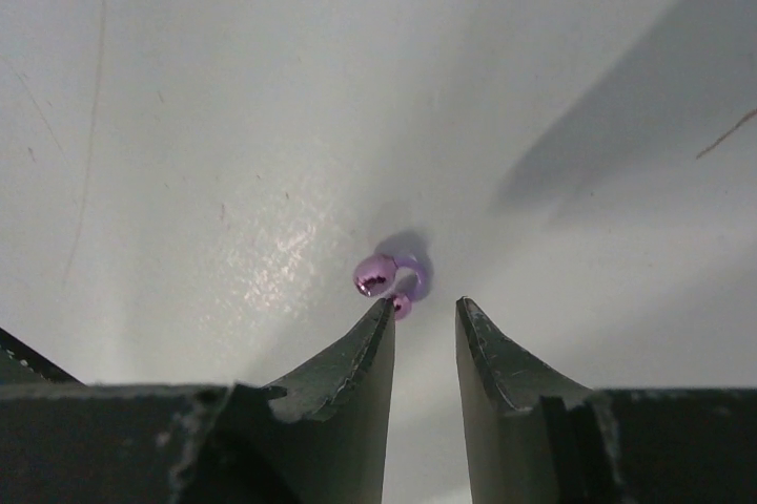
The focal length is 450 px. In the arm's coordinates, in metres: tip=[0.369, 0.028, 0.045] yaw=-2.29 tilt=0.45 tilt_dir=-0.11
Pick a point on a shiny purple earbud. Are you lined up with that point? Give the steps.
Shiny purple earbud: pixel (377, 268)
Spot straight below the gripper: (447, 257)
Gap right in the picture ≈ -0.028 m
Gap up in the picture ≈ -0.006 m
Picture right, in the arm's axes = (cos(yaw), sin(yaw)) = (cos(-2.29), sin(-2.29)) = (-0.659, -0.752)
Picture up, in the arm's axes = (-sin(yaw), cos(yaw)) = (0.752, -0.659)
Move = gap right * picture right + gap up * picture up = -0.028 * (-0.659, -0.752) + (-0.006) * (0.752, -0.659) = (0.014, 0.025) m
New position = tip + move = (0.369, 0.028) + (0.014, 0.025) = (0.383, 0.053) m
Length of the move = sqrt(0.014^2 + 0.025^2) = 0.029 m
Lined up (within 0.02 m)? 0.029 >= 0.02, so no
